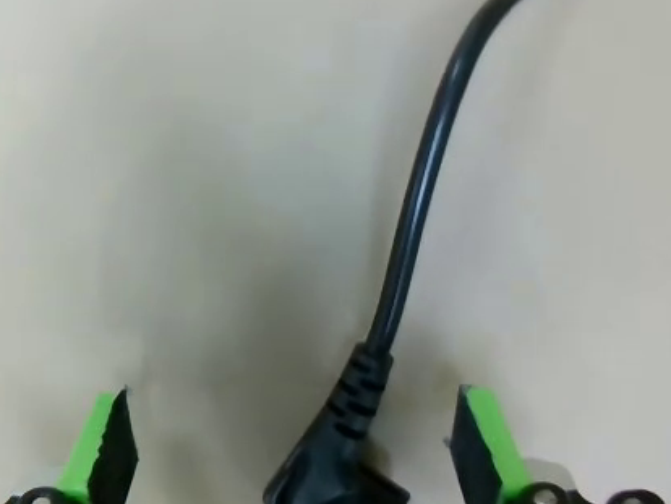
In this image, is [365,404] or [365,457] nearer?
[365,404]

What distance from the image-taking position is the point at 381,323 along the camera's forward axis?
5.87 inches

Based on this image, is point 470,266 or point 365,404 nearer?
point 365,404

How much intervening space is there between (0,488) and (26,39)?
14.7cm

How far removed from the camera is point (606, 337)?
0.576 ft

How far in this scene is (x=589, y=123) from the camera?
172mm

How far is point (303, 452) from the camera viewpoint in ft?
0.479

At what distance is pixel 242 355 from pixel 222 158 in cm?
5.7

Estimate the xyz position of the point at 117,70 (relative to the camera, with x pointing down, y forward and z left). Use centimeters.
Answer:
(-5.4, 16.0, 6.4)

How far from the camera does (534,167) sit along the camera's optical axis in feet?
0.562

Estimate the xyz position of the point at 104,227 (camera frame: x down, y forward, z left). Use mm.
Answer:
(-7, 161, 67)

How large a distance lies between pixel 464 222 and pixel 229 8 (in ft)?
0.309

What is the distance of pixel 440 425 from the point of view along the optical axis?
17.2 centimetres

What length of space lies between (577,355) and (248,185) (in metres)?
0.115

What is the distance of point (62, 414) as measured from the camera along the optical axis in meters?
0.162

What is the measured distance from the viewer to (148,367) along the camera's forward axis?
0.164m

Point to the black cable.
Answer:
[427, 164]

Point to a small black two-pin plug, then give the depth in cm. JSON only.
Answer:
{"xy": [329, 496], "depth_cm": 14.2}
